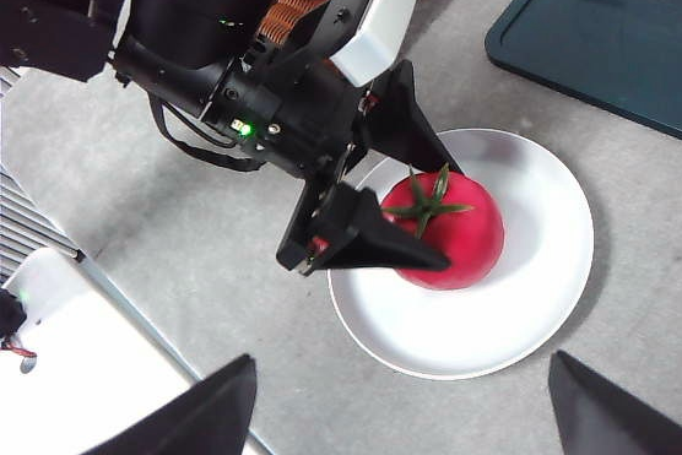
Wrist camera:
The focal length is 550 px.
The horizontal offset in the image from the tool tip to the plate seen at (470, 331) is 0.044 m right.
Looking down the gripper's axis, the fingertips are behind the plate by 0.212 m.
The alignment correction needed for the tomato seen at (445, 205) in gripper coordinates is 0.026 m right and 0.029 m down.
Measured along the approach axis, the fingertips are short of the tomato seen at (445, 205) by 0.211 m.
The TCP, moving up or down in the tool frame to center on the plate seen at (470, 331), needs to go 0.117 m down.
